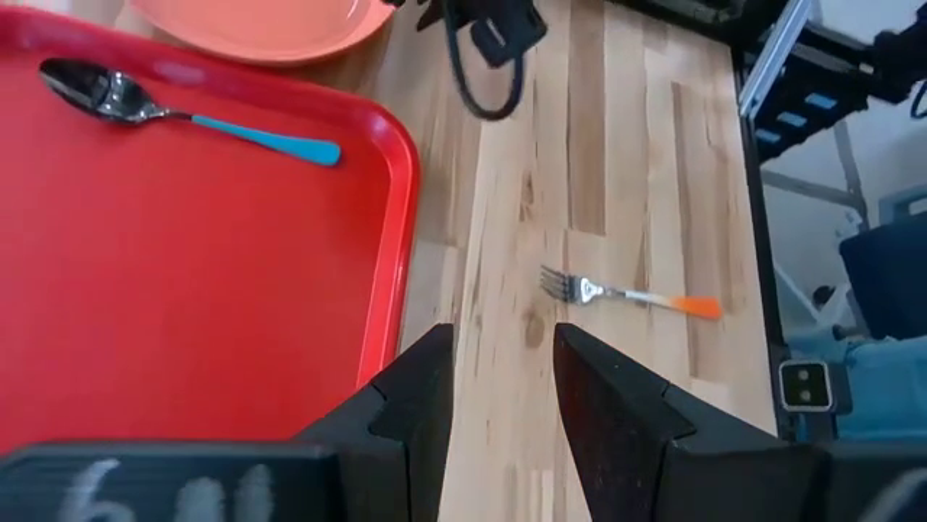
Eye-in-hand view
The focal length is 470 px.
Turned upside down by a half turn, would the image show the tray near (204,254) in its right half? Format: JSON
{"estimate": "yes"}

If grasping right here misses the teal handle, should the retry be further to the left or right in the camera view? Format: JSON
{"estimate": "left"}

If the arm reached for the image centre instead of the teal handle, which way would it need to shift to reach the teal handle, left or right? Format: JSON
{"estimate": "left"}

